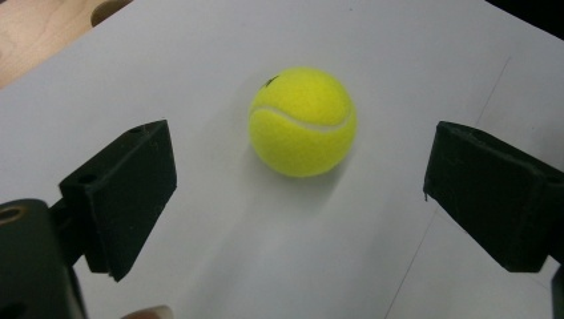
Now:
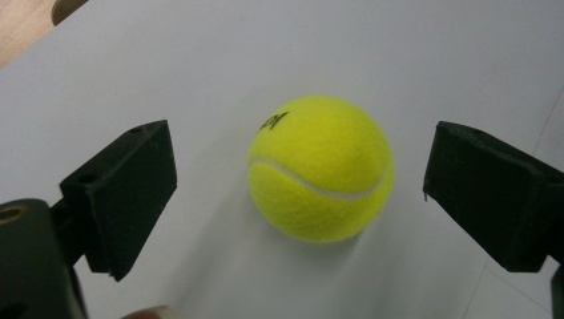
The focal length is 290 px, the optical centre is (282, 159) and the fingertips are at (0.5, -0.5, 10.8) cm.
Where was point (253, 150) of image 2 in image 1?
[253, 103]
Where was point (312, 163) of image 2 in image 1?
[296, 103]
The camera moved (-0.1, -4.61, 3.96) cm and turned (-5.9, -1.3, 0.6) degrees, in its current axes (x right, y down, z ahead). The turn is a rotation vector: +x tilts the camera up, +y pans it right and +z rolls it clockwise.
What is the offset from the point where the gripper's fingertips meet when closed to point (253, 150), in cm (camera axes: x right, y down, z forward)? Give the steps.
In image 1: (253, 103)
Lens distortion: small
Corrected for the turn = (253, 103) rotated by (5.9, 1.3, -0.6) degrees = (258, 72)
Disparity in y = 72 - 150 = -78 px
Pixels from centre = 72 - 159 = -87 px
Depth = (focal length * move down - pixels from centre * move ahead) / disparity = (290 * (-4.61) - (-87) * 3.96) / (-78) = (-1336.9 - (-344.52)) / (-78) = -992.38 / (-78) = 12.7 cm
Right of the camera = (x - centre x) * depth / focal length = (253 - 282) * 12.7 / 290 = -1.3 cm
Down from the camera = (y - centre y) * depth / focal length = (150 - 159) * 12.7 / 290 = -0.4 cm
From the fingertips = (right, down, depth) - fingertips = (-1.3, -0.4, 12.7) - (0.5, -0.5, 10.8) = (-1.8, 0.1, 1.9) cm
Would closing now pinch that exact spot? no
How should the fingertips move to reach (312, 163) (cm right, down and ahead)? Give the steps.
In image 1: (296, 103)
Lens distortion: small
Corrected for the turn = (296, 103) rotated by (5.9, 1.3, -0.6) degrees = (302, 71)
Disparity in y = 71 - 163 = -92 px
Pixels from centre = 71 - 159 = -88 px
Depth = (focal length * move down - pixels from centre * move ahead) / disparity = (290 * (-4.61) - (-88) * 3.96) / (-92) = (-1336.9 - (-348.48)) / (-92) = -988.42 / (-92) = 10.7 cm
Right of the camera = (x - centre x) * depth / focal length = (312 - 282) * 10.7 / 290 = 1.1 cm
Down from the camera = (y - centre y) * depth / focal length = (163 - 159) * 10.7 / 290 = 0.1 cm
From the fingertips = (right, down, depth) - fingertips = (1.1, 0.1, 10.7) - (0.5, -0.5, 10.8) = (0.6, 0.6, -0.1) cm
Would closing now pinch that exact spot? yes
